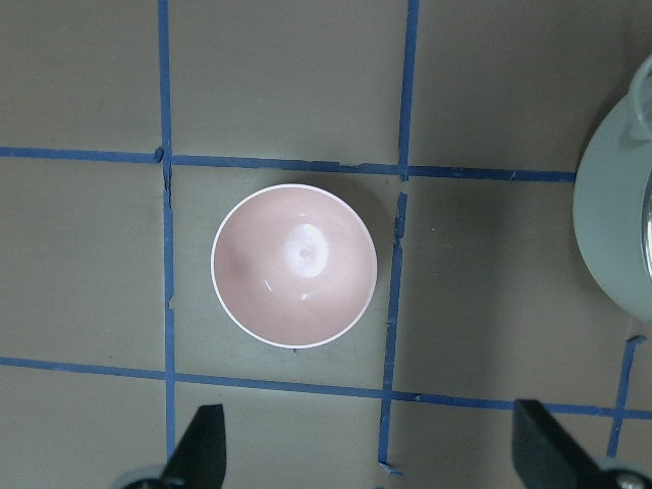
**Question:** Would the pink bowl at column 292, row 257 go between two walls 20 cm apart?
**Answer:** yes

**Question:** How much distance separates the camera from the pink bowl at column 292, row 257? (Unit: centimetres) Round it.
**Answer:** 48 cm

